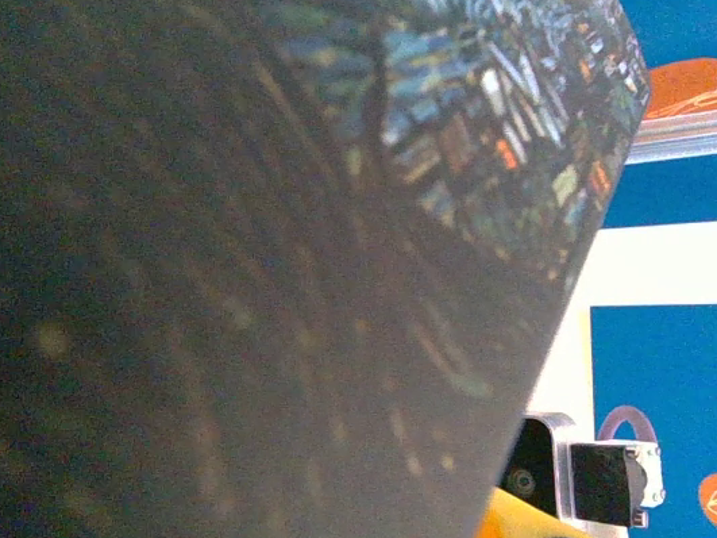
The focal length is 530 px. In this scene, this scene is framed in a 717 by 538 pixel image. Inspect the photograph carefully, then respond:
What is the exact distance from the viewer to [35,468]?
0.039 m

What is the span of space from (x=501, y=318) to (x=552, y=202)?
2.3 centimetres

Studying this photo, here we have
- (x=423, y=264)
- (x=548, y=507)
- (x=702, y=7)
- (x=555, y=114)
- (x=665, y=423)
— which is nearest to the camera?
(x=423, y=264)

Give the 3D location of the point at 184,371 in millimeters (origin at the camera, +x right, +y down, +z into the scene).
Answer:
(-16, 9, 47)

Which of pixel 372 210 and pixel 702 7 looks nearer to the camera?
pixel 372 210

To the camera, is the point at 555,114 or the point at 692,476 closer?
the point at 555,114

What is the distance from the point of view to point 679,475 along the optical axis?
0.610 meters

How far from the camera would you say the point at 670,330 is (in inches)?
26.33

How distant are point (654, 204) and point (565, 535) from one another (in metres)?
0.777

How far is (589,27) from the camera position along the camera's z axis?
0.323ft

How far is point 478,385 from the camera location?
64mm

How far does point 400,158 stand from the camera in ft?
0.215

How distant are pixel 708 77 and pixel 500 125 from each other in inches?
28.95

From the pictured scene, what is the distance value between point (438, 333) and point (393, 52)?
3.6 cm

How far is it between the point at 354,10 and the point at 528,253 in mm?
39

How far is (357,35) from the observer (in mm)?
65

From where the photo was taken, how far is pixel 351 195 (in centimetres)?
6.1

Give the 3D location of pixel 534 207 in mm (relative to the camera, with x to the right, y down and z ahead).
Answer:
(25, -9, 78)

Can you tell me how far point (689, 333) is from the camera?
66.1 centimetres

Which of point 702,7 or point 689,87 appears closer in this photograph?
point 702,7

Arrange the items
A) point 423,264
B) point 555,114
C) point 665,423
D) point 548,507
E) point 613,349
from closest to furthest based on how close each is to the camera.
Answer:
point 423,264, point 555,114, point 548,507, point 665,423, point 613,349

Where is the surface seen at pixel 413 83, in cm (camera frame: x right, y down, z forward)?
(0.7, -2.4, 6.9)

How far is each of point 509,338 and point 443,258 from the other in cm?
1.4
